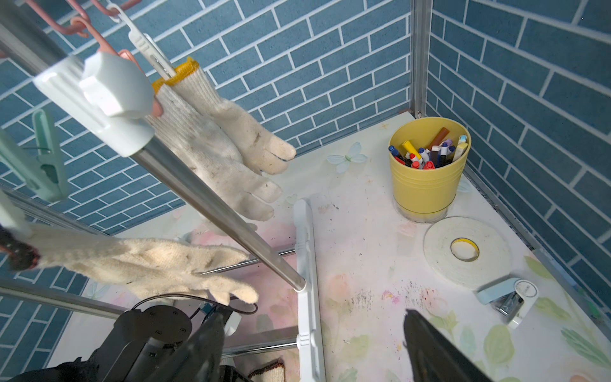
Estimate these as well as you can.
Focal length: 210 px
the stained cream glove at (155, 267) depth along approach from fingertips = 10.6 centimetres
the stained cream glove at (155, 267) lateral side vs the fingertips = left
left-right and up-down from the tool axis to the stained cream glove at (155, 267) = 16.1 centimetres left, 7.3 centimetres down
